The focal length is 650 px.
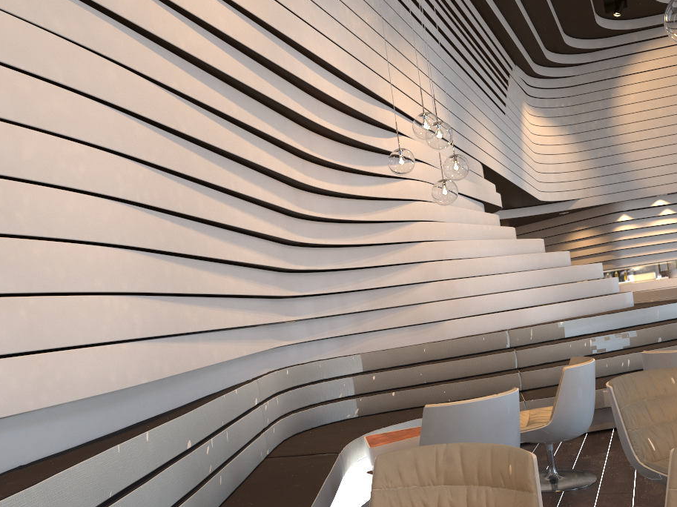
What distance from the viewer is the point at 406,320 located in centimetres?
570

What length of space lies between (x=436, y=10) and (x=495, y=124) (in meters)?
2.54

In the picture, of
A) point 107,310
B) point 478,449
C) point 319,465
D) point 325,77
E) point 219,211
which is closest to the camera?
point 478,449

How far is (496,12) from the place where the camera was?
9.91m

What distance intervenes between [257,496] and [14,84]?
2.18 meters

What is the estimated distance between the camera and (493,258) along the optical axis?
6390 millimetres

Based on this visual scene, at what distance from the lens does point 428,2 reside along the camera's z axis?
712cm

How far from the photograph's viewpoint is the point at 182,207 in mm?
3038

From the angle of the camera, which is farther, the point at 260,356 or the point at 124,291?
the point at 260,356

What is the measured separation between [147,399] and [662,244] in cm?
1285

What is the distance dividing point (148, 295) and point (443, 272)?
138 inches

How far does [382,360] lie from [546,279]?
2120 millimetres

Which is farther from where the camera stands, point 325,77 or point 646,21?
point 646,21

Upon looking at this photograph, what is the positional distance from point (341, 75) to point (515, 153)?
6545 millimetres

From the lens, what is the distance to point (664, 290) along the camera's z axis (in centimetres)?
1269

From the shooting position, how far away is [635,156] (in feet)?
41.9

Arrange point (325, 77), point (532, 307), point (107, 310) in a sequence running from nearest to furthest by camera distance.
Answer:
point (107, 310), point (325, 77), point (532, 307)

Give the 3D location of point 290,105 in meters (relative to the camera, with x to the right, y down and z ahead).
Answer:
(-0.29, -0.88, 4.09)

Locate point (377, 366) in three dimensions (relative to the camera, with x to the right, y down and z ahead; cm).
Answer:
(33, 98, 560)

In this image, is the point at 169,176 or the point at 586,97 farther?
the point at 586,97

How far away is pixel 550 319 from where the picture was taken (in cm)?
633

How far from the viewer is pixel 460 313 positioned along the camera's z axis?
5.92 meters

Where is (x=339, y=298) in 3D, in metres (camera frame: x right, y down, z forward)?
(0.01, 0.37, 5.43)
